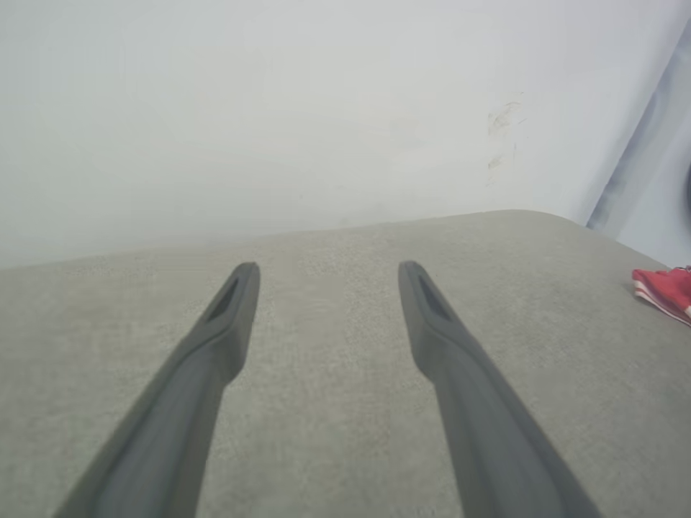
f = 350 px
Question: If you measured from the camera, would the point at (291,151) or the point at (630,426) be closer?
A) the point at (291,151) B) the point at (630,426)
Answer: B) the point at (630,426)

Question: Is it the point at (397,138) or the white wall at (243,108) that's closer to the camera?
A) the white wall at (243,108) B) the point at (397,138)
Answer: A) the white wall at (243,108)

Question: How far is the point at (571,291) from where the picture was taken?
A) 65.1 cm B) 19.5 cm C) 35.7 cm
Answer: C) 35.7 cm

Question: Compute the depth of the point at (494,126) in camera coordinates.
A) 70.1 cm B) 147.0 cm
Answer: A) 70.1 cm

